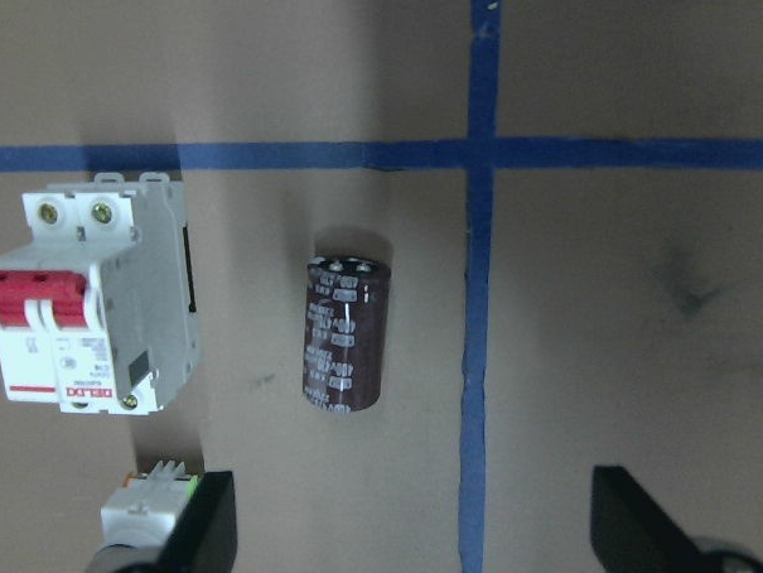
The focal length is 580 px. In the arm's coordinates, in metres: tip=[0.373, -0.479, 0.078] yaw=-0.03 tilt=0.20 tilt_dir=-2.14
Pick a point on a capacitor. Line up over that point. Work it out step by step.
Capacitor: at (347, 289)
Spot straight below the gripper: (413, 365)
Error right in the picture ~ -0.022 m
Error up in the picture ~ 0.040 m
Picture right, in the arm's axes = (cos(yaw), sin(yaw)) = (cos(-0.03), sin(-0.03)) = (1.000, -0.030)
Picture up, in the arm's axes = (-sin(yaw), cos(yaw)) = (0.030, 1.000)
Move = error right * picture right + error up * picture up = -0.022 * (1.000, -0.030) + 0.040 * (0.030, 1.000) = (-0.021, 0.041) m
Goal = tip + move = (0.373, -0.479) + (-0.021, 0.041) = (0.352, -0.438) m
Length of the move = sqrt((-0.021)**2 + 0.041**2) = 0.046 m
Lined up already (within 0.02 m)? 0.046 >= 0.02, so no
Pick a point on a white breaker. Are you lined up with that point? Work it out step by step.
White breaker: at (91, 314)
Spot straight below the gripper: (413, 365)
Error right in the picture ~ -0.089 m
Error up in the picture ~ 0.043 m
Picture right, in the arm's axes = (cos(yaw), sin(yaw)) = (cos(-0.03), sin(-0.03)) = (1.000, -0.030)
Picture up, in the arm's axes = (-sin(yaw), cos(yaw)) = (0.030, 1.000)
Move = error right * picture right + error up * picture up = -0.089 * (1.000, -0.030) + 0.043 * (0.030, 1.000) = (-0.088, 0.046) m
Goal = tip + move = (0.373, -0.479) + (-0.088, 0.046) = (0.285, -0.433) m
Length of the move = sqrt((-0.088)**2 + 0.046**2) = 0.099 m
Lined up (within 0.02 m)? 0.099 >= 0.02, so no
